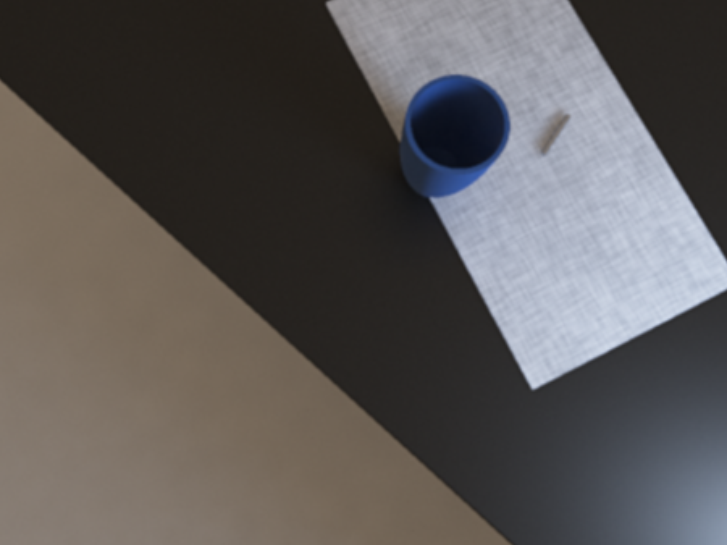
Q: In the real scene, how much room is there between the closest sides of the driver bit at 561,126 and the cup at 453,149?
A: 71 millimetres
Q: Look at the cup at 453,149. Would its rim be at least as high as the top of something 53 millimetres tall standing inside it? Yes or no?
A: Yes
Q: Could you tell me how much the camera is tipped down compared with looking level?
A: 82 degrees
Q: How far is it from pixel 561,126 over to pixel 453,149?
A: 101 millimetres
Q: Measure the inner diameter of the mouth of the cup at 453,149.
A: 67 millimetres
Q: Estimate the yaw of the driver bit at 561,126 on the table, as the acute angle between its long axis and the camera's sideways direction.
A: 56 degrees
